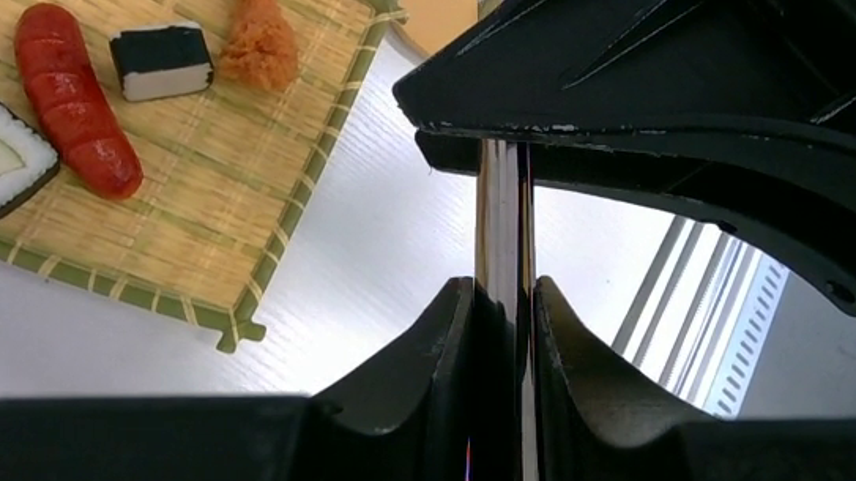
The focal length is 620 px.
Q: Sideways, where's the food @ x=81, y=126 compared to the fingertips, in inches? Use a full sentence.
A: The horizontal offset in the image from the tool tip to the food @ x=81, y=126 is 7.3 in left.
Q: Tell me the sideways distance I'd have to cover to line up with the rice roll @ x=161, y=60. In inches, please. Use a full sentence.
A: For the fingers to line up with the rice roll @ x=161, y=60, the hand should shift 6.1 in left.
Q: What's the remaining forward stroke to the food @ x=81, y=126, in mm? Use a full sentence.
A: The gripper's remaining advance to be level with the food @ x=81, y=126 is 120 mm.
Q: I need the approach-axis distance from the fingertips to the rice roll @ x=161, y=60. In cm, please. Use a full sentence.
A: Projected onto the approach axis, the distance from the fingertips to the rice roll @ x=161, y=60 comes to 15.0 cm.
